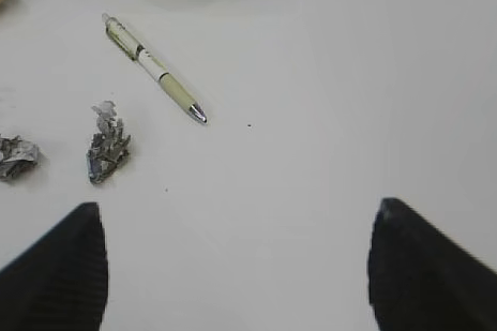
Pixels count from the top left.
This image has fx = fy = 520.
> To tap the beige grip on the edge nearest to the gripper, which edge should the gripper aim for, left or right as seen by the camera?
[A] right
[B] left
[A] right
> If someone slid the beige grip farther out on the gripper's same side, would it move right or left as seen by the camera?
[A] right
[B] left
[B] left
